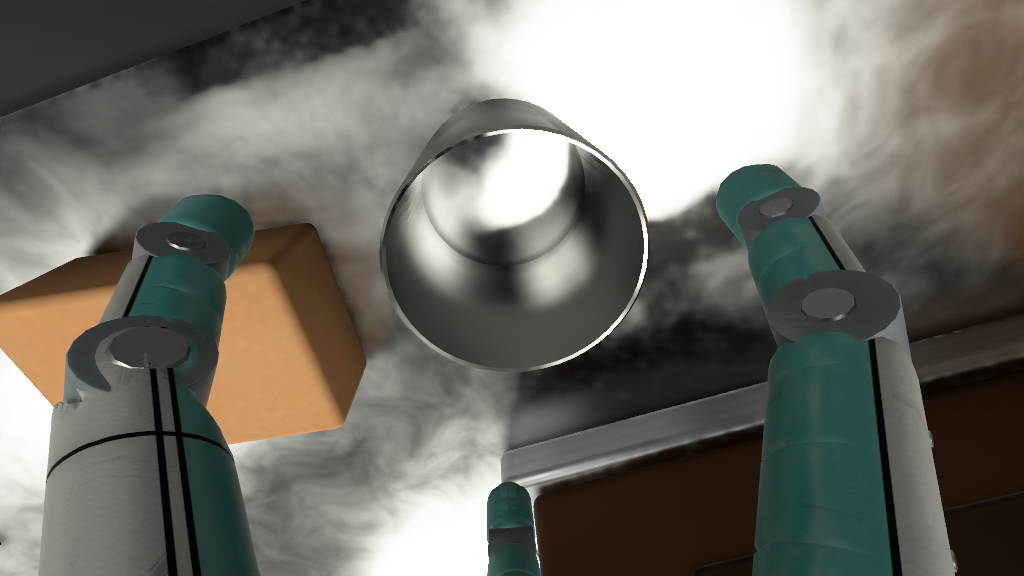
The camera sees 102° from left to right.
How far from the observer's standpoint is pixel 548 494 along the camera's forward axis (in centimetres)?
35.5

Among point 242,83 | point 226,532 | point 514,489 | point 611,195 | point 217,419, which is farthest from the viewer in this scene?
point 217,419

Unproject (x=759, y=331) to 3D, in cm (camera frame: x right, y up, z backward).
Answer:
(20.1, -3.5, -34.1)

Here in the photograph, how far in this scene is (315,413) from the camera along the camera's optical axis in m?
0.26

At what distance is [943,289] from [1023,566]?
201 mm

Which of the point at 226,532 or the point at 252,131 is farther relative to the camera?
the point at 252,131

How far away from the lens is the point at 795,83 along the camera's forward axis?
9.97 inches

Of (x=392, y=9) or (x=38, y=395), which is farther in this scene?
(x=38, y=395)

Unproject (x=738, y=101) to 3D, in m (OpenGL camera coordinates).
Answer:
(0.138, 0.114, -0.256)

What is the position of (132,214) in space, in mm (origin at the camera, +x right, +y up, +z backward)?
(-239, 46, -265)

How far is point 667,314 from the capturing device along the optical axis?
1.075ft

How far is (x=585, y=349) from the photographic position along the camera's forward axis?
0.19 metres

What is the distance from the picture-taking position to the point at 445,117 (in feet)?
0.82

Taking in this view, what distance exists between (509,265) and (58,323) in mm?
250

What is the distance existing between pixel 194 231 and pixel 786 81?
1.001 feet

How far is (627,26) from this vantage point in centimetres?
23.4

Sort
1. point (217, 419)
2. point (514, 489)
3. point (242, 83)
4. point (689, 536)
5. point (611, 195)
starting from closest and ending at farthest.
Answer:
1. point (514, 489)
2. point (611, 195)
3. point (242, 83)
4. point (217, 419)
5. point (689, 536)

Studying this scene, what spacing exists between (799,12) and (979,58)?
12.3 cm

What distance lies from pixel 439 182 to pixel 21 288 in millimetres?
237

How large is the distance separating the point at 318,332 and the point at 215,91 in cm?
14.7

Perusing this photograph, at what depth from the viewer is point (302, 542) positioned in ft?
1.42

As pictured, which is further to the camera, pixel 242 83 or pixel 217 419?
pixel 217 419

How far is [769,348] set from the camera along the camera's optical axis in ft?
1.15
